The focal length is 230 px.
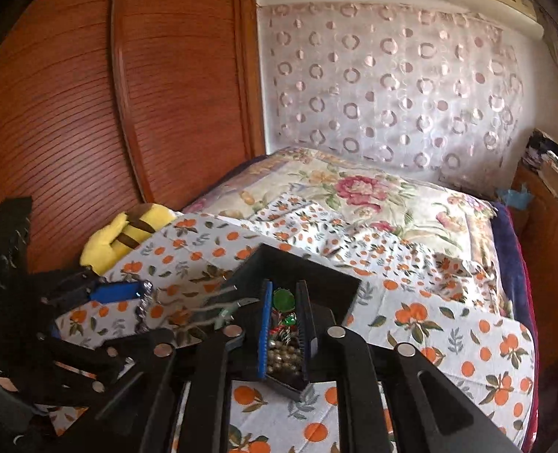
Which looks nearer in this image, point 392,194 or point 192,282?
point 192,282

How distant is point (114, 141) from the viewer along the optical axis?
0.644 m

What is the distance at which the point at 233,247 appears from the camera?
35.5 centimetres

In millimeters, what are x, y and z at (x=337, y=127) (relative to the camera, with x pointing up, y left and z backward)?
(896, -526, -1862)

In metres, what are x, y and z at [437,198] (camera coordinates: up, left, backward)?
(0.145, -0.790, -0.926)

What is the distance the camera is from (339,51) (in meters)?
1.432

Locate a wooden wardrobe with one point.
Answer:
(101, 112)

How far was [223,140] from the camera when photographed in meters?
1.120

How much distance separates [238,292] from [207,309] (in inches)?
1.85

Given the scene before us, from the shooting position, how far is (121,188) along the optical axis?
2.407 ft

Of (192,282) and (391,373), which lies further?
(192,282)

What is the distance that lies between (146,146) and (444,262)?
3.823 feet

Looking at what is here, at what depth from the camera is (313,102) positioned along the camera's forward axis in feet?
6.023

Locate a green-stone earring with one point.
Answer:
(289, 319)

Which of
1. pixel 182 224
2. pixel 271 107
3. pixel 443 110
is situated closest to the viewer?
pixel 182 224

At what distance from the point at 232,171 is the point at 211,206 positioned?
424 mm

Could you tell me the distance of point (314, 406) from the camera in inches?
6.36

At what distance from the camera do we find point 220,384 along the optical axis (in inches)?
2.10

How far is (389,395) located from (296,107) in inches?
88.04
